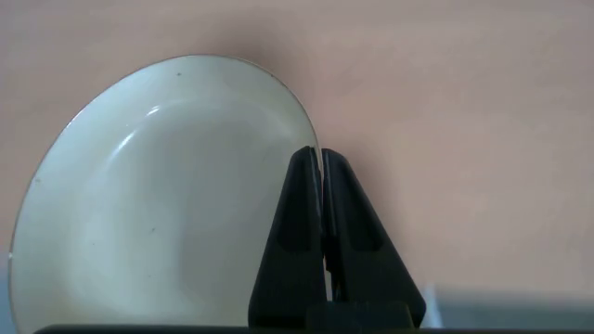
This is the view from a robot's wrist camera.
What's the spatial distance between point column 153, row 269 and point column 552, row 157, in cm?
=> ~20.3cm
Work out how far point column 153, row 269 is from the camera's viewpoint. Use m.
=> ~0.145m
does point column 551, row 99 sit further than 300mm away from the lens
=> no
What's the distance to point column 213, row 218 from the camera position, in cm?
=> ~15.0cm
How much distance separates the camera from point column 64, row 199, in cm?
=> ~14.5cm
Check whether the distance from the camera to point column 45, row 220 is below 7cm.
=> no
